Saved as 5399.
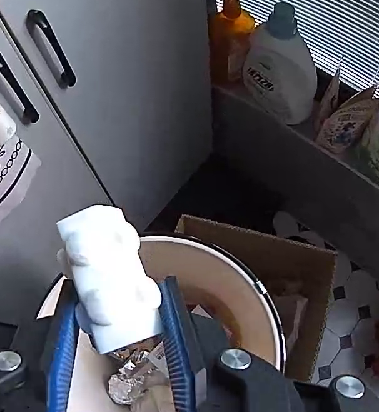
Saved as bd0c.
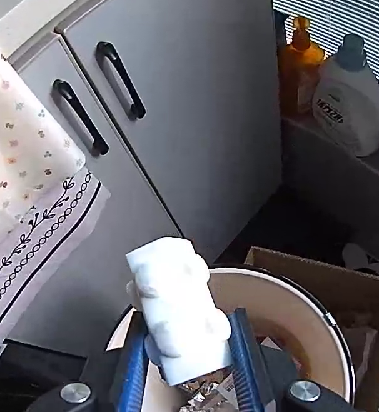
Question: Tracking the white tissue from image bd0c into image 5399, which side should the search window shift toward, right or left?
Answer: left

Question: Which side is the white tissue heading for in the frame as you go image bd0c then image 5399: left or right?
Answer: left

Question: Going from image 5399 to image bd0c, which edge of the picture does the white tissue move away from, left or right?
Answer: left

